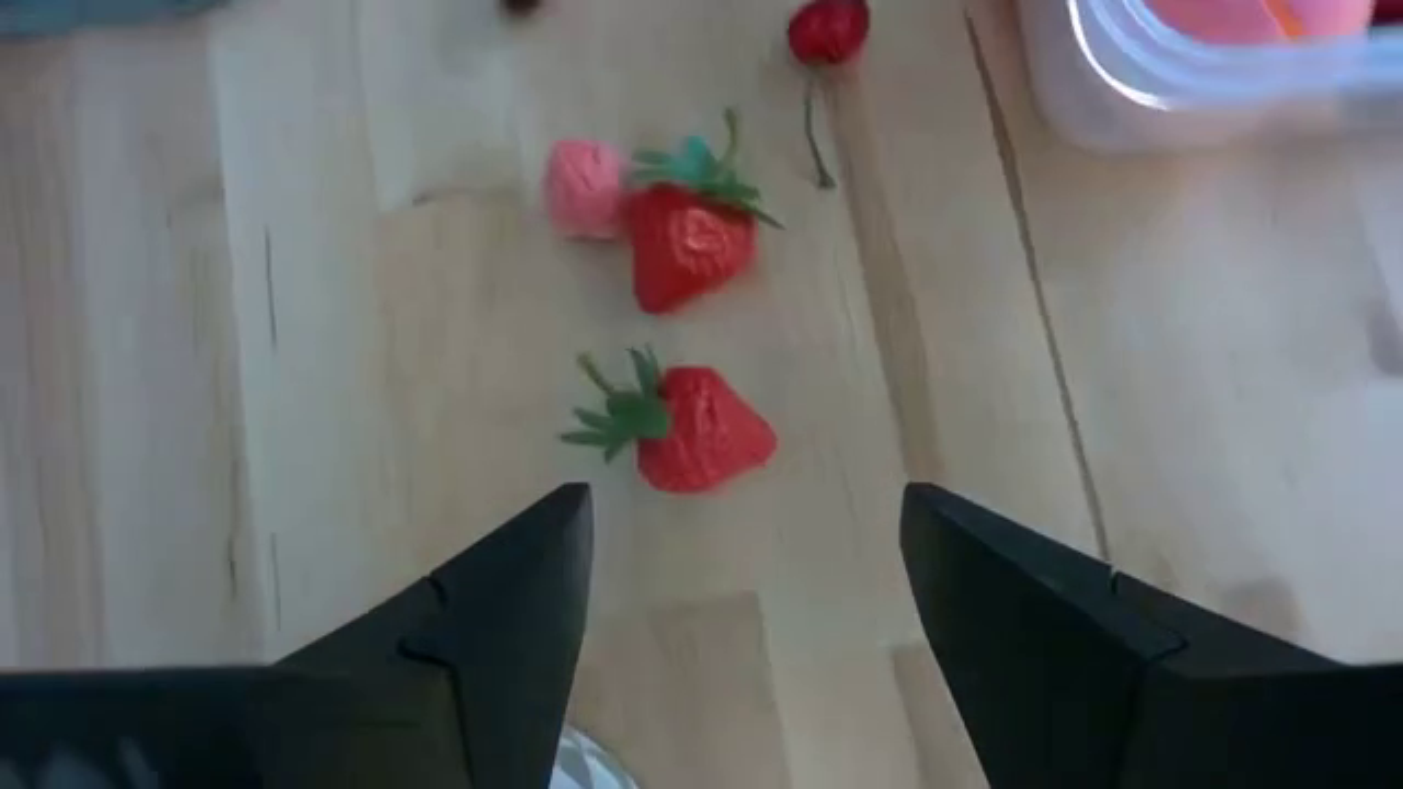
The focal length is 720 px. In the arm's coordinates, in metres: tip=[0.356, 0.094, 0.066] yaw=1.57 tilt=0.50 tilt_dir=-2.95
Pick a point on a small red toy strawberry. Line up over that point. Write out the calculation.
Small red toy strawberry: pixel (704, 437)
Going straight down, the gripper lands at: (773, 503)
Error right in the picture ≈ -0.015 m
Error up in the picture ≈ 0.016 m
Picture right, in the arm's axes = (cos(yaw), sin(yaw)) = (cos(1.57), sin(1.57)) = (0.001, 1.000)
Picture up, in the arm's axes = (-sin(yaw), cos(yaw)) = (-1.000, 0.001)
Move = error right × picture right + error up × picture up = -0.015 × (0.001, 1.000) + 0.016 × (-1.000, 0.001) = (-0.016, -0.015) m
Target = tip + move = (0.356, 0.094) + (-0.016, -0.015) = (0.340, 0.079) m
Distance to move = √((-0.016)² + (-0.015)²) = 0.022 m
Already lined up (within 0.02 m)? 0.022 ≥ 0.02, so no
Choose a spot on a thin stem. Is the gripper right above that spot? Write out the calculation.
Thin stem: pixel (812, 88)
Going straight down, the gripper lands at: (773, 503)
Error right in the picture ≈ 0.013 m
Error up in the picture ≈ 0.113 m
Picture right, in the arm's axes = (cos(yaw), sin(yaw)) = (cos(1.57), sin(1.57)) = (0.001, 1.000)
Picture up, in the arm's axes = (-sin(yaw), cos(yaw)) = (-1.000, 0.001)
Move = error right × picture right + error up × picture up = 0.013 × (0.001, 1.000) + 0.113 × (-1.000, 0.001) = (-0.113, 0.013) m
Target = tip + move = (0.356, 0.094) + (-0.113, 0.013) = (0.243, 0.107) m
Distance to move = √((-0.113)² + 0.013²) = 0.114 m
Lined up (within 0.02 m)? 0.114 ≥ 0.02, so no
